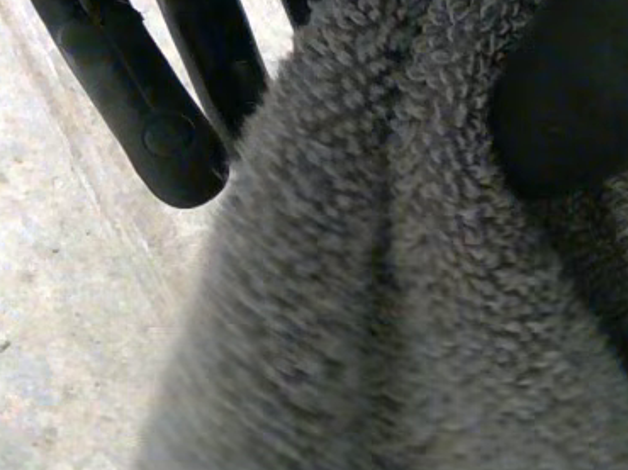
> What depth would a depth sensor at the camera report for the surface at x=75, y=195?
Around 64.9 centimeters.
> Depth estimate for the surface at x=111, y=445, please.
Roughly 59.8 centimeters from the viewpoint.
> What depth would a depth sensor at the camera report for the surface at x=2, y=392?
Around 58.2 centimeters.
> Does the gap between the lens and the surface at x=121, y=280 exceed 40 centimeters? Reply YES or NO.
YES.
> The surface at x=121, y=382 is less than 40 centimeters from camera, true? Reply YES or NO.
NO.
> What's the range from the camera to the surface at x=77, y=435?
Depth: 59.2 centimeters.
